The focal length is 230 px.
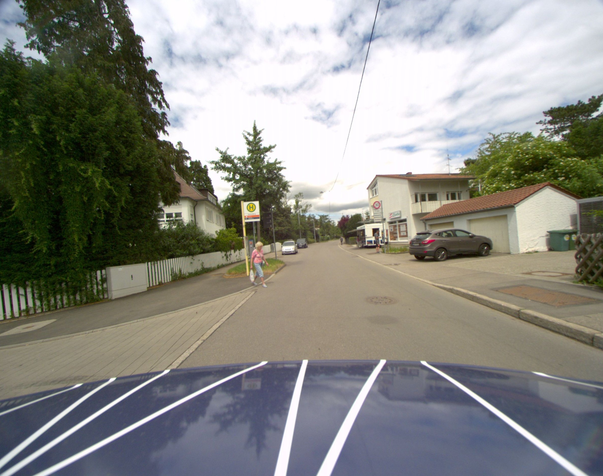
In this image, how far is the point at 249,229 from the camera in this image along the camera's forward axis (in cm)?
4020

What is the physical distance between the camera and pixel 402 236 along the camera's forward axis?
28.6 metres

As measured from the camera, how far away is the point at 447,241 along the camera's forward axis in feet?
38.6

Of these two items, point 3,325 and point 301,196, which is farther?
point 301,196

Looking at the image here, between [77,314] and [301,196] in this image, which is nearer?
[77,314]

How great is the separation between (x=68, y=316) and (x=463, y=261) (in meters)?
16.4

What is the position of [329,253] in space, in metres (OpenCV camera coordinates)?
(3.24, 1.80, 25.78)

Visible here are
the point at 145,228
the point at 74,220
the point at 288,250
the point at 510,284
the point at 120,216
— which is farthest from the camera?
the point at 288,250

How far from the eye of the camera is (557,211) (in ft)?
38.8

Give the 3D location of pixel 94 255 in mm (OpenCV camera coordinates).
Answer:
(-7127, 629, 8085)

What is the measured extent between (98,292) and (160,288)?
2081mm

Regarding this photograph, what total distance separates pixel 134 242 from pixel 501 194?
19515 millimetres

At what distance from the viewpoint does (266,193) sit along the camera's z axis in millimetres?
13142

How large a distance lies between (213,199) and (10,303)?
2753cm

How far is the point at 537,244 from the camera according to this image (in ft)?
37.7

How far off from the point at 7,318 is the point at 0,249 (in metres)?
1.98

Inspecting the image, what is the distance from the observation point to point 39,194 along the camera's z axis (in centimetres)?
650

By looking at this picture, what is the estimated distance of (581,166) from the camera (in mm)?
13035

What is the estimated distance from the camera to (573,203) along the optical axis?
1202cm

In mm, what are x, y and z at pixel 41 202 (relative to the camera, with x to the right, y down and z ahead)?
(-7253, -985, 6613)

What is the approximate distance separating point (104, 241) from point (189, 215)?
15693 millimetres

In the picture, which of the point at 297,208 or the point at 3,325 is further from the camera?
the point at 297,208

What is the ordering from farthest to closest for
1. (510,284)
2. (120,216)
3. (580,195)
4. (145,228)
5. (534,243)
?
1. (580,195)
2. (534,243)
3. (145,228)
4. (120,216)
5. (510,284)
